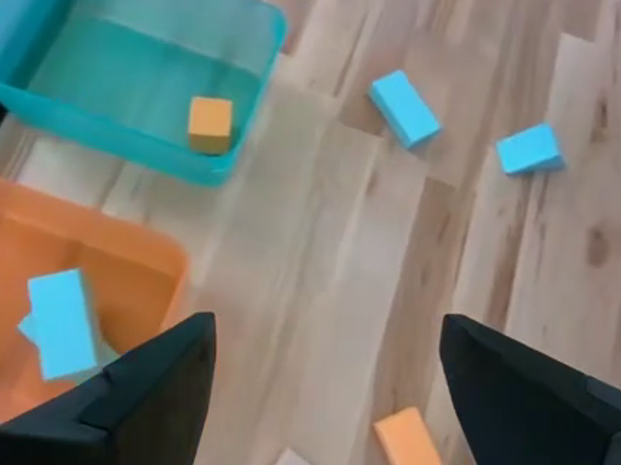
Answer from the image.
- After exchanging the two side halves of this picture, would the right half contain the teal block at [60, 321]?
- Yes
- If the photo is cropped starting at the upper edge, would the teal block at [60, 321] be removed before the orange block at [209, 122]?
- No
- Tap the teal block at [60, 321] on its side nearest the orange block at [209, 122]. Does it scoot right or left as the camera sees it?
- Left
- To push the orange block at [209, 122] away from the gripper, which side of it should your hand go on, left or right, as seen from the camera?
- Right
